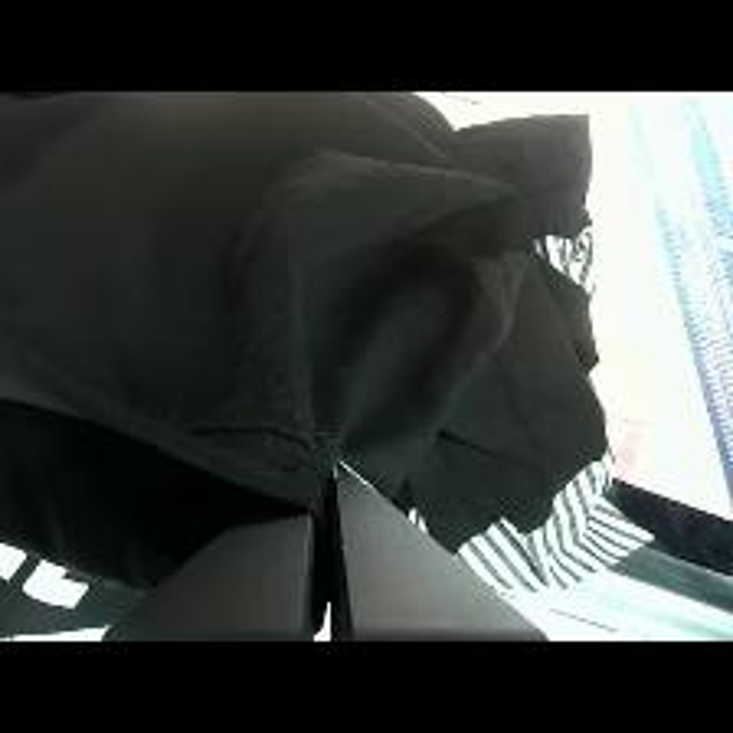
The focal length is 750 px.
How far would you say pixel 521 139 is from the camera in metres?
0.397

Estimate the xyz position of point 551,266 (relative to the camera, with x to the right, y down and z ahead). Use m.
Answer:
(0.125, -0.075, 0.403)

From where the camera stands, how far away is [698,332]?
1.476 ft

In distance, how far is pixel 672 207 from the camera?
42.5 cm

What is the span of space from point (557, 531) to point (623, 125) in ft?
0.760

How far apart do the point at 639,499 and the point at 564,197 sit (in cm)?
20.6

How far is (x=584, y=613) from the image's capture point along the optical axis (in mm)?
502

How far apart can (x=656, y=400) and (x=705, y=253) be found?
91mm

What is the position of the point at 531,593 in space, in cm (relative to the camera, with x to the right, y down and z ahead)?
(13.3, 11.7, 46.7)

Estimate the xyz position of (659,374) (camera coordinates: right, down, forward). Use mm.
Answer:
(209, -19, 460)

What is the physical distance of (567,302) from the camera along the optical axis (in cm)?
40.6

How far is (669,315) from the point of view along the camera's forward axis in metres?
0.448

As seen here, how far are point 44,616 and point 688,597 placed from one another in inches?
16.41

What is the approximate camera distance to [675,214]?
0.426 meters

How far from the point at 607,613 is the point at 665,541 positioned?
0.062 metres

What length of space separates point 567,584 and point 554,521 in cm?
4.4

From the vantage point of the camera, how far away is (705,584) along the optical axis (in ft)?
1.646

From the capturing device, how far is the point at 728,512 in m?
0.492
